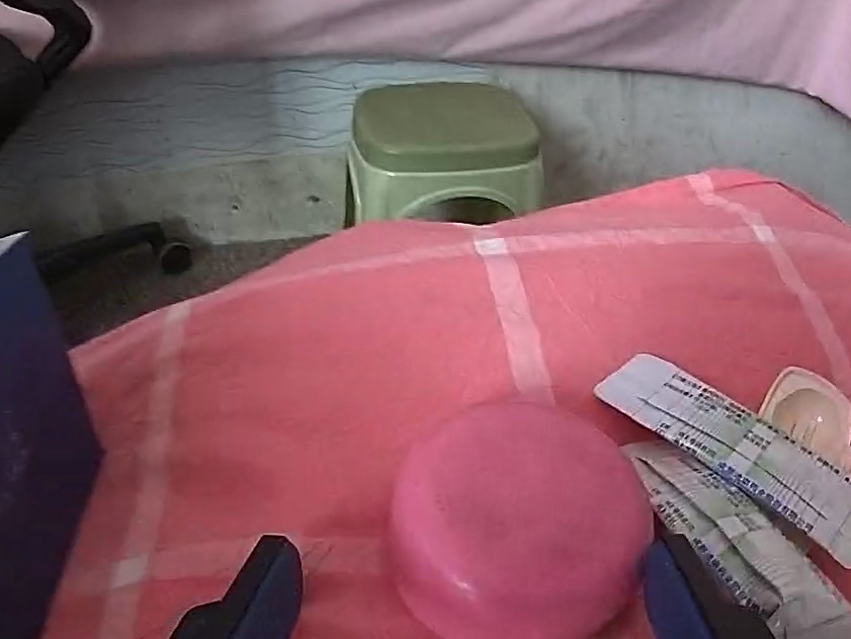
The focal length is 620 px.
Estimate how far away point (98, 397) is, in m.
0.159
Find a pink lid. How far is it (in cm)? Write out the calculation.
Position in the image: (522, 528)
Opposite edges: (397, 483), (636, 581)
Apparent size = √((636 − 397)² + (581 − 483)²) = 258 px
Actual size ≈ 4.7 cm
Distance = focal length × actual size / apparent size = 620 × 4.7 / 258 = 11.3 cm
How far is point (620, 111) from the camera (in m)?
0.930
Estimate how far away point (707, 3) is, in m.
0.758
